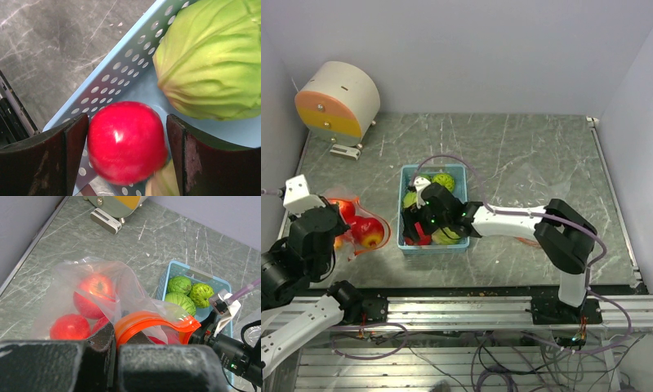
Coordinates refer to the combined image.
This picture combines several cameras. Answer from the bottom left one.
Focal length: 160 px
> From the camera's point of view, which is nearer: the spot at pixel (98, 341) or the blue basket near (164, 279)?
The spot at pixel (98, 341)
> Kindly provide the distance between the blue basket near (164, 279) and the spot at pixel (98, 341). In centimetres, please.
Around 38.7 centimetres
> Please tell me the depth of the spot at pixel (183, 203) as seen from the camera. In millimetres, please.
Around 632 millimetres
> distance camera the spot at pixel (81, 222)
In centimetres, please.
Around 52.1 centimetres
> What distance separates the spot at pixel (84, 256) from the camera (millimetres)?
Around 479 millimetres
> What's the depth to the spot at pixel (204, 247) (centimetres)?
Around 63.6 centimetres
